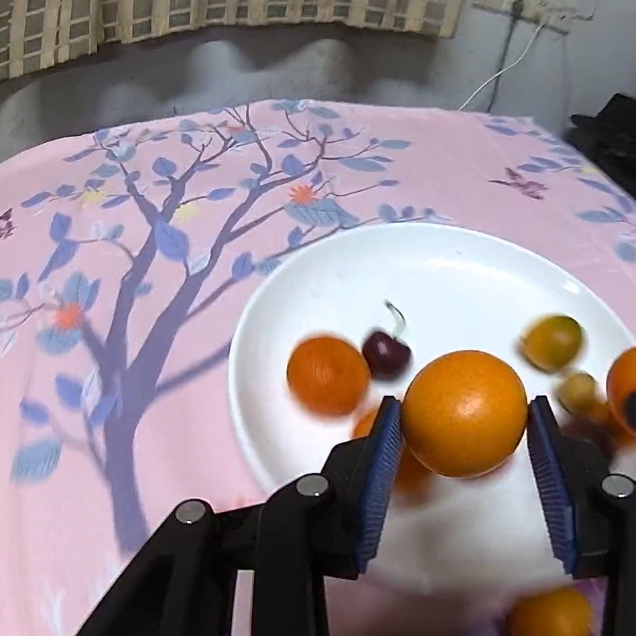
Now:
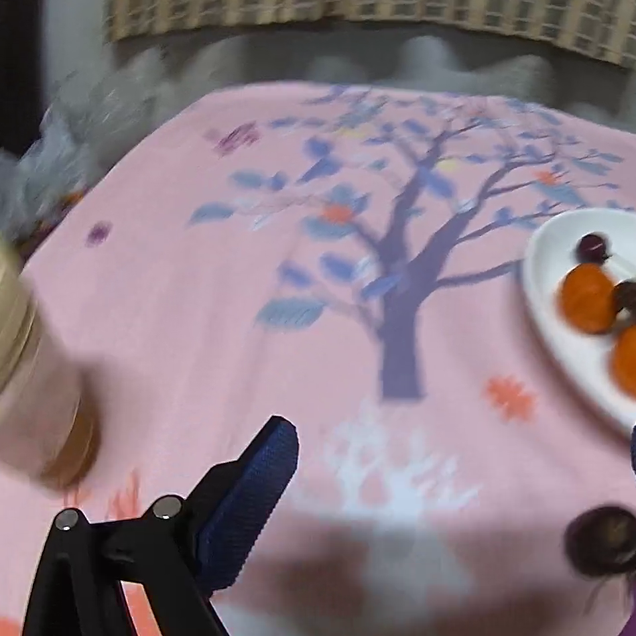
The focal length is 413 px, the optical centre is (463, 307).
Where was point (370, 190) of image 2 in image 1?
[101, 273]
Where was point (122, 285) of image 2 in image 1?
out of view
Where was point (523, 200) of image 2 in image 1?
[268, 235]
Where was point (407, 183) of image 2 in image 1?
[140, 251]
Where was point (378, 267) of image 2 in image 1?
[100, 383]
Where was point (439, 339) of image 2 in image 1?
[162, 466]
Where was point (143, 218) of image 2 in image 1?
out of view
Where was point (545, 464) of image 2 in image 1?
hidden
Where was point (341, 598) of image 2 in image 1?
out of view
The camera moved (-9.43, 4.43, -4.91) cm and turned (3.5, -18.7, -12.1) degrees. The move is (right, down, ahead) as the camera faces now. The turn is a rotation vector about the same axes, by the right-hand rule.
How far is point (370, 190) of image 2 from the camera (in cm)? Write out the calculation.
Same point in image 1: (101, 273)
Lens distortion: too large to triangulate
Depth by eye ≈ 34.3 cm
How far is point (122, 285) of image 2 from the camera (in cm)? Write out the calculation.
Same point in image 1: out of view, so can't triangulate
Depth by eye ≈ 21.3 cm
